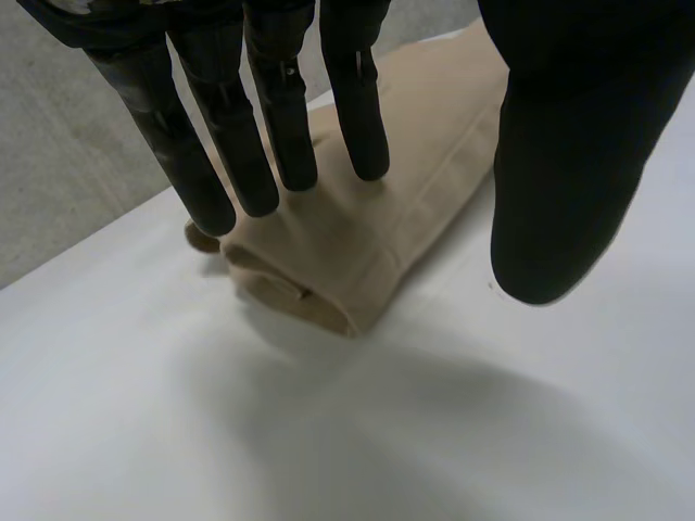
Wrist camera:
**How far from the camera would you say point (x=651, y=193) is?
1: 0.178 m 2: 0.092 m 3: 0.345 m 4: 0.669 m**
3

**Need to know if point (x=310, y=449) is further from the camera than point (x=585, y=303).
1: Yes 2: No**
2

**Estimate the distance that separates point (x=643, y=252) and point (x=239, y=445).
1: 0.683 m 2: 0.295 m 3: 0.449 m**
2

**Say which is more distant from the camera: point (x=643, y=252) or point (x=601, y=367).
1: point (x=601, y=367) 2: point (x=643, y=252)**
2

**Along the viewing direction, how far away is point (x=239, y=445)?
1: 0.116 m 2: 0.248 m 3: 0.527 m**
2

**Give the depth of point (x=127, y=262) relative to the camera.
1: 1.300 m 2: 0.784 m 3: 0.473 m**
3

